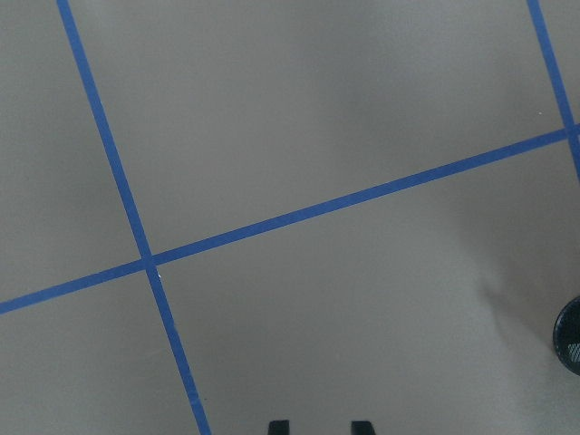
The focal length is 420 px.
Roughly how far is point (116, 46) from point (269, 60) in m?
0.137

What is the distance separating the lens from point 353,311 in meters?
0.389

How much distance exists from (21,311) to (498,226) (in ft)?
1.464

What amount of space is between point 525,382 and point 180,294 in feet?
1.088

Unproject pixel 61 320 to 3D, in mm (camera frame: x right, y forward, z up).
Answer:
(-212, 388, -94)

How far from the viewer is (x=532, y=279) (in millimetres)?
386

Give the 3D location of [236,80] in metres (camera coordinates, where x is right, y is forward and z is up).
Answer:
(-0.047, 0.376, 0.124)

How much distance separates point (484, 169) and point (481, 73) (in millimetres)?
86

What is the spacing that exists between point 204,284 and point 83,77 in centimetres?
21.4

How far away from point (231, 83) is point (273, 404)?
298 millimetres

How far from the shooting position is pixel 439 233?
0.384 meters

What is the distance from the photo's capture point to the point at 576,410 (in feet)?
1.292

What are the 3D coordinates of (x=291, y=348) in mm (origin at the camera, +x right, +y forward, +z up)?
(1, 391, -120)

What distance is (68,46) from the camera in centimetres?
37.3

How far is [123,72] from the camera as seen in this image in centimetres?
37.5

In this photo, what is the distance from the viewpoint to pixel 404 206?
383 millimetres

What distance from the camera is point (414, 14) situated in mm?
373

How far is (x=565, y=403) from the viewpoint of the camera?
15.49 inches
